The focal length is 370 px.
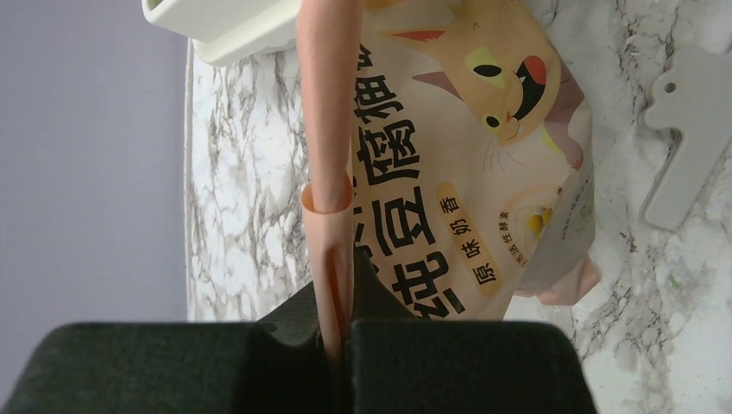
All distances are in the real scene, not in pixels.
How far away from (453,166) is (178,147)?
0.623 meters

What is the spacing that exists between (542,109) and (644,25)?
0.113 meters

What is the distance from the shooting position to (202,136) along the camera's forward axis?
60.5 cm

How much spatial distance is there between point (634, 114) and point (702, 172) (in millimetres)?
50

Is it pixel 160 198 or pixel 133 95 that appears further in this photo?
pixel 160 198

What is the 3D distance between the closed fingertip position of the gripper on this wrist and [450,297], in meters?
0.043

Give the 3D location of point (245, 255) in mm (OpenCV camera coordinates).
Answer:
(-181, 65, 546)

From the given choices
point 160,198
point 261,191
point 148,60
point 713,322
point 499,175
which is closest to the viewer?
point 499,175

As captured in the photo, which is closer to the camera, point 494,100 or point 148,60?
point 494,100

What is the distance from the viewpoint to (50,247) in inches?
21.49

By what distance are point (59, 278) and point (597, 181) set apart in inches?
27.90

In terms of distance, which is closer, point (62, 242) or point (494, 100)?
point (494, 100)

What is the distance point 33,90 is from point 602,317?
0.700 m

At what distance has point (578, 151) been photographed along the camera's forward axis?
175 millimetres

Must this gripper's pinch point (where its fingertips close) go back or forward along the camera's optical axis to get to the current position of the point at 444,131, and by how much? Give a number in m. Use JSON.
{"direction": "forward", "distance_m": 0.020}

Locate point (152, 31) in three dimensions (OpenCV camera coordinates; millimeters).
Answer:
(-348, -288, 591)

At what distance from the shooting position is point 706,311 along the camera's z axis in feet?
0.712

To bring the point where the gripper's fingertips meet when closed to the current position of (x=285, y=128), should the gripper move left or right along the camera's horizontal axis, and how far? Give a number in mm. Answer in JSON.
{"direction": "left", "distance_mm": 97}

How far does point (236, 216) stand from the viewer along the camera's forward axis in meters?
0.555

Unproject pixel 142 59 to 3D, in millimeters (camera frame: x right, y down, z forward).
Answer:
(-361, -241, 589)

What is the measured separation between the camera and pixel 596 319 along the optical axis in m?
0.255

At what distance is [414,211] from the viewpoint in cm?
15.9

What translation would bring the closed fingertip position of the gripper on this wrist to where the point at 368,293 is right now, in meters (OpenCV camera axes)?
(0.007, 0.003, -0.051)

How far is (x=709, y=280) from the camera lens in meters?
0.215

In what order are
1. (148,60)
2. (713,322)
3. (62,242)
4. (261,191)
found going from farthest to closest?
(148,60) > (62,242) > (261,191) > (713,322)

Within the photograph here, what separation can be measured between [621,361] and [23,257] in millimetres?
717

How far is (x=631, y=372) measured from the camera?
244 millimetres
